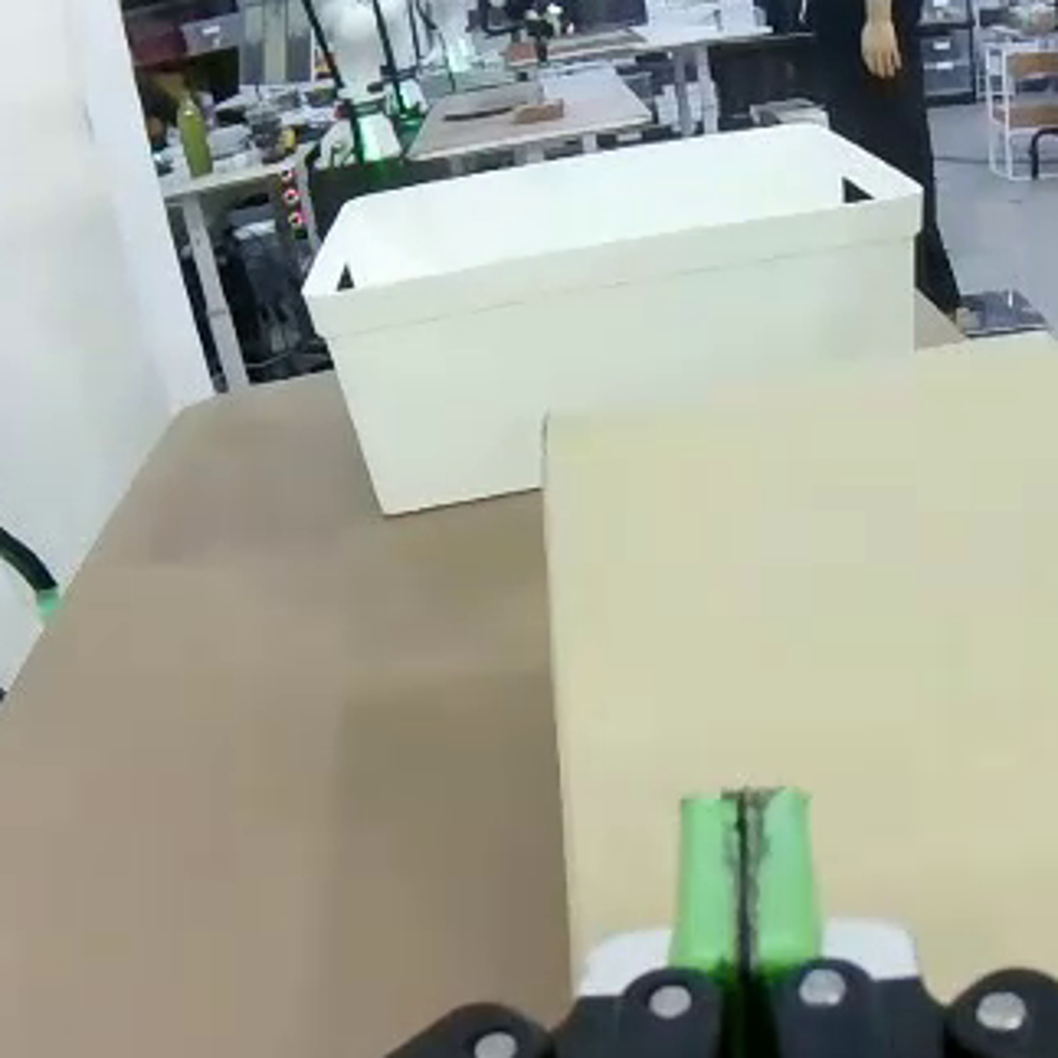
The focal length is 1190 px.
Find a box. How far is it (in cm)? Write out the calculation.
Location: (637, 276)
Opposite edges: (336, 364), (911, 253)
Size in the image = √((911 - 336)² + (364 - 253)²) = 586 px
Physical size ≈ 32.8 cm
Distance from the camera = focal length · physical size / size in the image = 1190 · 32.8 / 586 = 66.6 cm
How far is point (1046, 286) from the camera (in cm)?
349.7
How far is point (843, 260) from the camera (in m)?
0.646
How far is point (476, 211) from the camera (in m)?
0.843
